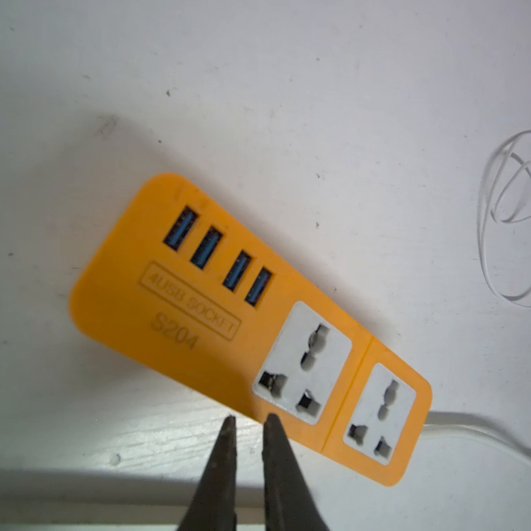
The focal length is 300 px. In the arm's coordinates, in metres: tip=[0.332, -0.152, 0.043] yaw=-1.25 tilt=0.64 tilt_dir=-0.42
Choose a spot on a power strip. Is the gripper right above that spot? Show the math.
Power strip: pixel (247, 331)
Where the gripper would land: (245, 419)
Error right in the picture ≈ 0.001 m
Error up in the picture ≈ 0.028 m
Picture right, in the arm's axes = (cos(yaw), sin(yaw)) = (cos(-1.25), sin(-1.25)) = (0.315, -0.949)
Picture up, in the arm's axes = (-sin(yaw), cos(yaw)) = (0.949, 0.315)
Move = error right × picture right + error up × picture up = 0.001 × (0.315, -0.949) + 0.028 × (0.949, 0.315) = (0.027, 0.008) m
Target = tip + move = (0.332, -0.152) + (0.027, 0.008) = (0.359, -0.144) m
Length of the move = √(0.027² + 0.008²) = 0.028 m
Lined up (within 0.02 m)? 0.028 ≥ 0.02, so no
